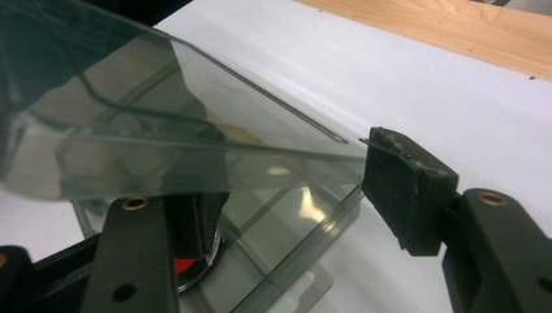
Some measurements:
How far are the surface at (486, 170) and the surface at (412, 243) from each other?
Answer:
Roughly 4.6in
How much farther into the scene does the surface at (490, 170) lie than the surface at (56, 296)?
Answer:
Roughly 4.1in
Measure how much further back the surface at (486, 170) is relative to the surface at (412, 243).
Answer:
Roughly 3.2in
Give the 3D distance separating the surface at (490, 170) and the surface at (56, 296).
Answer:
Roughly 7.9in
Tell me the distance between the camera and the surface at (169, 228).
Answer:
Roughly 2.8in
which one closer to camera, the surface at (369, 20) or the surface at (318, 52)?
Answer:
The surface at (318, 52)
